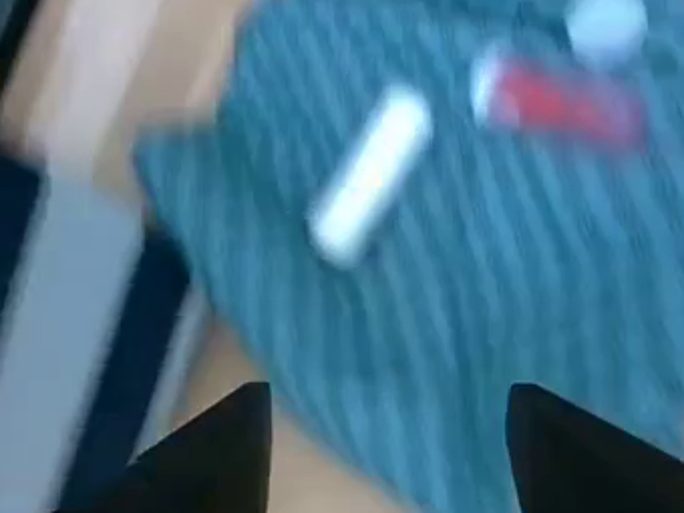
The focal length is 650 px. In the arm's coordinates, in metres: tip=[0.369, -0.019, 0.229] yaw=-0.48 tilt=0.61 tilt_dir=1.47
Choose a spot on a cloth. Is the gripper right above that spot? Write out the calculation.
Cloth: at (520, 272)
Where the gripper would land: (457, 429)
Offset right in the image ≈ 0.031 m
Offset up in the image ≈ 0.069 m
Image right, in the arm's axes = (cos(yaw), sin(yaw)) = (cos(-0.48), sin(-0.48)) = (0.887, -0.462)
Image up, in the arm's axes = (-sin(yaw), cos(yaw)) = (0.462, 0.887)
Move = offset right × image right + offset up × image up = 0.031 × (0.887, -0.462) + 0.069 × (0.462, 0.887) = (0.059, 0.047) m
New position = tip + move = (0.369, -0.019) + (0.059, 0.047) = (0.428, 0.028) m
Length of the move = √(0.059² + 0.047²) = 0.075 m
Lined up (within 0.02 m)? 0.075 ≥ 0.02, so no
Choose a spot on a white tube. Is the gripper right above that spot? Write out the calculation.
White tube: at (369, 176)
Where the gripper would land: (457, 429)
Offset right in the image ≈ -0.035 m
Offset up in the image ≈ 0.116 m
Image right, in the arm's axes = (cos(yaw), sin(yaw)) = (cos(-0.48), sin(-0.48)) = (0.887, -0.462)
Image up, in the arm's axes = (-sin(yaw), cos(yaw)) = (0.462, 0.887)
Move = offset right × image right + offset up × image up = -0.035 × (0.887, -0.462) + 0.116 × (0.462, 0.887) = (0.023, 0.119) m
New position = tip + move = (0.369, -0.019) + (0.023, 0.119) = (0.392, 0.100) m
Length of the move = √(0.023² + 0.119²) = 0.121 m
Lined up (within 0.02 m)? 0.121 ≥ 0.02, so no
